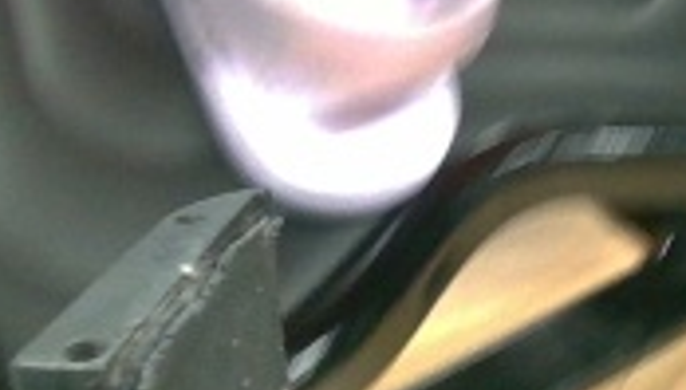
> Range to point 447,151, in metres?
Approx. 0.200m
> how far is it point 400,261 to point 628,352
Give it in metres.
Approx. 0.137m
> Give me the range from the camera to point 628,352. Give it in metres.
Approx. 0.282m
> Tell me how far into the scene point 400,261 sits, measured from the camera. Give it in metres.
Approx. 0.183m
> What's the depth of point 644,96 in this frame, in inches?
Approx. 8.8in
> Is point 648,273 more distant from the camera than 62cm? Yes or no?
No
